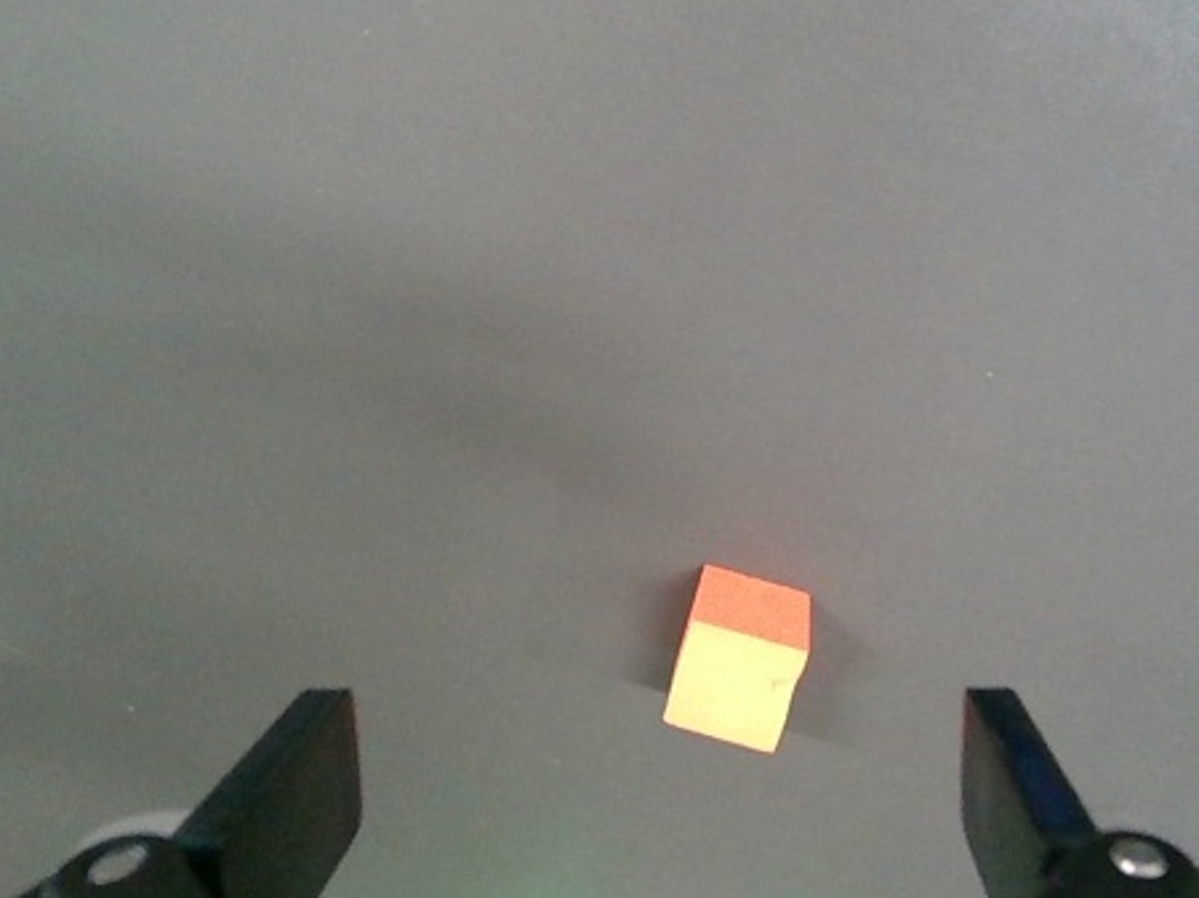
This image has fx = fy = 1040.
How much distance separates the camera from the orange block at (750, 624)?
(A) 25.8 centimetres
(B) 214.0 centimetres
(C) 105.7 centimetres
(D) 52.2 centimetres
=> D
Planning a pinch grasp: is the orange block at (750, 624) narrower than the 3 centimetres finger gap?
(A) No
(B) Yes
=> A
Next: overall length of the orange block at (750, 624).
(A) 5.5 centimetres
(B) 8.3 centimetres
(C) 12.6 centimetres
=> B
